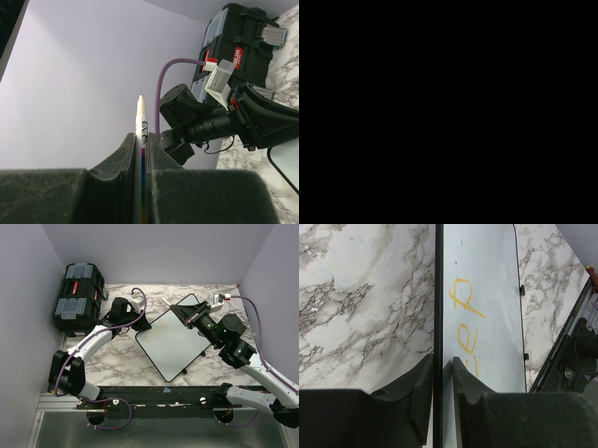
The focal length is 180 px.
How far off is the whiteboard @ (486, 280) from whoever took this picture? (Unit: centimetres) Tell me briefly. Relative to the camera, the whiteboard @ (486, 280) sits at a depth of 23.9 centimetres.
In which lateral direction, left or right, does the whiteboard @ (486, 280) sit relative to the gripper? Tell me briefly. The lateral correction needed for the whiteboard @ (486, 280) is to the right.
